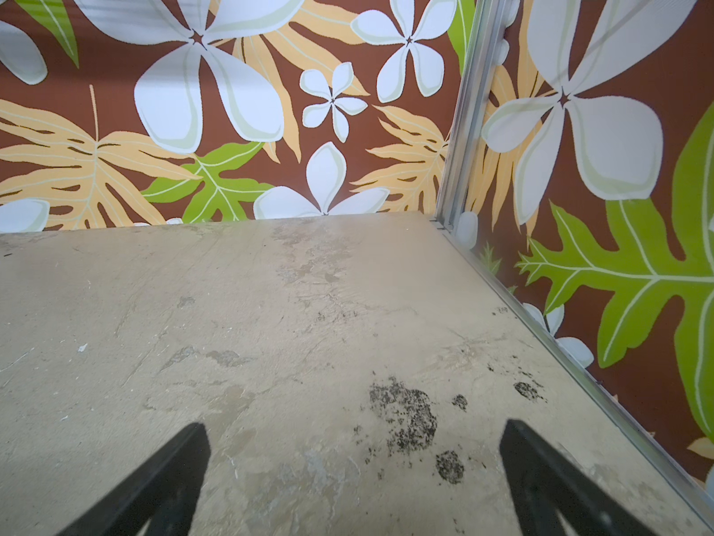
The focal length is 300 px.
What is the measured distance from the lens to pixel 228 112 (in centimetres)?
41.4

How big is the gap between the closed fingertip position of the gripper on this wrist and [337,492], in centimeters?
11.8

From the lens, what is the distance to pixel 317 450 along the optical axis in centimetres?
20.3

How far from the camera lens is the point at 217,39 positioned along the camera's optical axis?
372mm

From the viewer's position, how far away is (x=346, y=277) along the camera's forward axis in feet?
1.188

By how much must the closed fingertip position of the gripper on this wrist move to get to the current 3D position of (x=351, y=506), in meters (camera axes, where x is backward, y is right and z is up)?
(-0.083, -0.003, -0.082)

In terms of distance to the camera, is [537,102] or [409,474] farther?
[537,102]

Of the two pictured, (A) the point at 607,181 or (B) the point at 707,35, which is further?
(A) the point at 607,181

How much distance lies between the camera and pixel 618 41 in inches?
10.84

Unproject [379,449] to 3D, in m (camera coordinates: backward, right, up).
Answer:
(-0.206, 0.015, -0.115)

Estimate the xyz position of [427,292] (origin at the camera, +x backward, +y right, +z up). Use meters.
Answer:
(-0.347, 0.081, -0.026)

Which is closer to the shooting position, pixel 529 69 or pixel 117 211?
pixel 529 69

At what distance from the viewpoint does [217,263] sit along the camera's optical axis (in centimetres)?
37.0

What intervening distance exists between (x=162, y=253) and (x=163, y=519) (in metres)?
0.370

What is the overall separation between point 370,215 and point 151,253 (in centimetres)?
31.9

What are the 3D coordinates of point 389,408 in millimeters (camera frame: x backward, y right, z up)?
(-229, 25, -99)

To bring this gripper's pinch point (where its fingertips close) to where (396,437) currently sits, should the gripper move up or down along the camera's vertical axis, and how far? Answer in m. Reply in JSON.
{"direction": "down", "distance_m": 0.061}

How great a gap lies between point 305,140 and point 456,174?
25.8cm

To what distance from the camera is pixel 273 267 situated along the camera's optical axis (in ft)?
1.213

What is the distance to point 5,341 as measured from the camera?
0.844 ft

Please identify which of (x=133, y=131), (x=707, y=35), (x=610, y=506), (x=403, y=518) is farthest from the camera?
(x=133, y=131)

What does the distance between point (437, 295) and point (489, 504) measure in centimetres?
19.2

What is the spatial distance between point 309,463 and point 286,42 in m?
0.442

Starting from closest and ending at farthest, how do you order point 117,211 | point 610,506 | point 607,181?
point 610,506
point 607,181
point 117,211

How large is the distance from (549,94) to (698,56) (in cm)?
13.9

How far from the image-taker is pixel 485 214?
1.594ft

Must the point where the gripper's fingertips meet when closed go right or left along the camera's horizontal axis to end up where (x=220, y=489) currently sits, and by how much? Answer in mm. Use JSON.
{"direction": "left", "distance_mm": 82}
